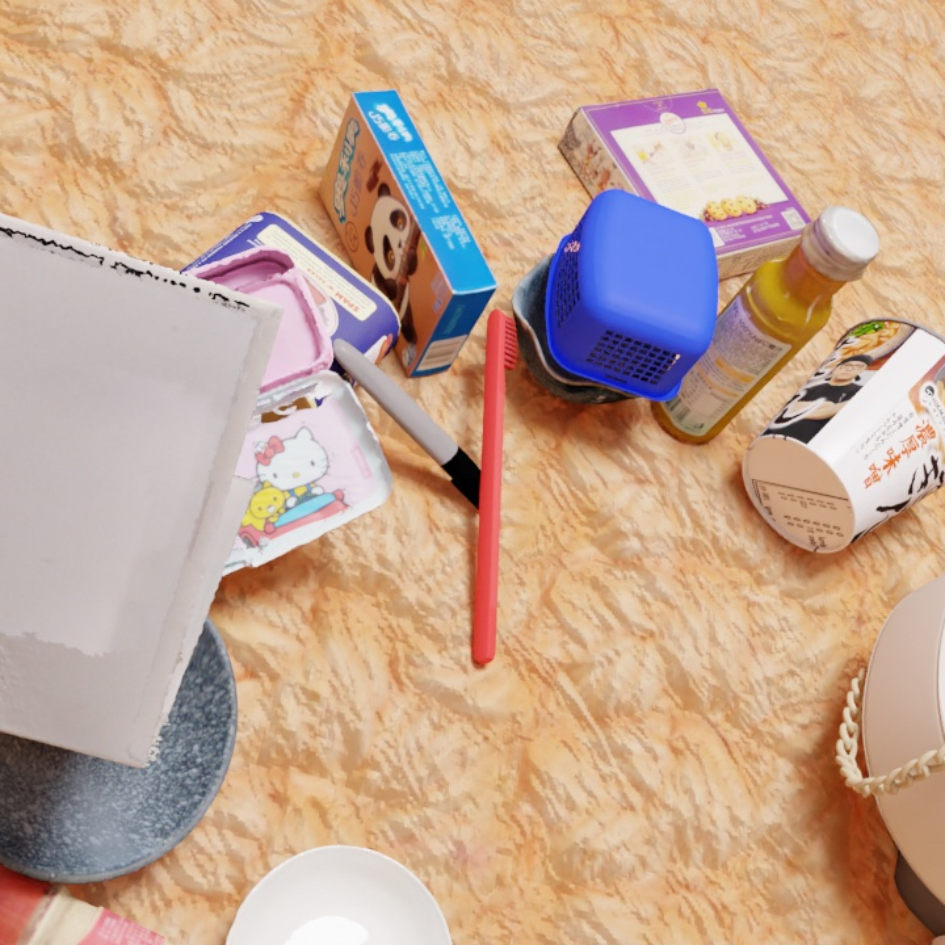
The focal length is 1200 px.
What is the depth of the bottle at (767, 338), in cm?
72.9
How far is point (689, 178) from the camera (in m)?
0.870
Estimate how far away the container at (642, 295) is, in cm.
71.9
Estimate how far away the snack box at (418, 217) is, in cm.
72.7
